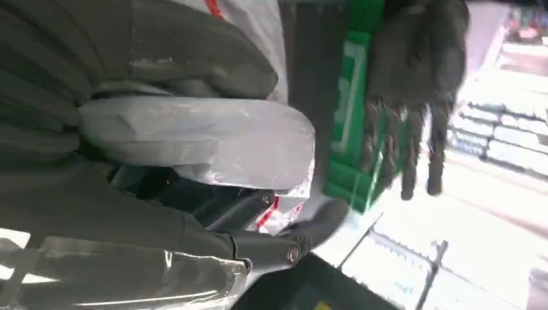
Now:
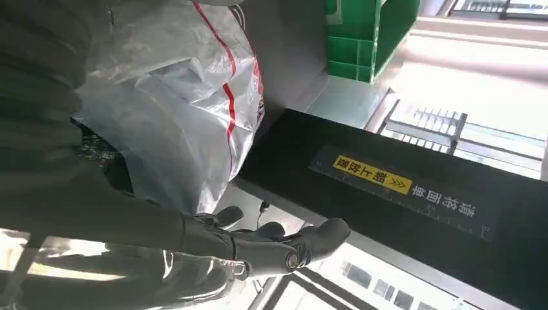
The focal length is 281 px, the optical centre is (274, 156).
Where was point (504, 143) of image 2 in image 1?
[485, 280]
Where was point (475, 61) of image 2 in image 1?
[459, 192]
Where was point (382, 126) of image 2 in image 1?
[366, 235]
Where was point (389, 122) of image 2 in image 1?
[372, 232]
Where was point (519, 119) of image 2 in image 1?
[499, 258]
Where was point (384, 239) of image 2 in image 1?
out of view
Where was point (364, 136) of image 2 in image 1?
[351, 283]
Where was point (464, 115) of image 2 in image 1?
[446, 241]
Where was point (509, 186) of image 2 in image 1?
out of view
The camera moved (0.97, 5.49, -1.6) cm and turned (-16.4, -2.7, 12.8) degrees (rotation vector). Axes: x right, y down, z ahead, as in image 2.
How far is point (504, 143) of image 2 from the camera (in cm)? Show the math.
In image 1: (485, 280)
Lens distortion: small
With the camera's turn undone = (485, 280) rotated by (16.4, 2.7, -12.8) degrees = (507, 147)
Disparity in y = 147 - 143 = 4 px, too small to triangulate
Depth by eye ≈ 230.3 cm
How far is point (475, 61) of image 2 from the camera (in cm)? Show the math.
In image 1: (459, 192)
Lens distortion: small
With the camera's turn undone = (459, 192) rotated by (16.4, 2.7, -12.8) degrees = (478, 65)
Disparity in y = 65 - 61 = 4 px, too small to triangulate
Depth by eye ≈ 226.7 cm
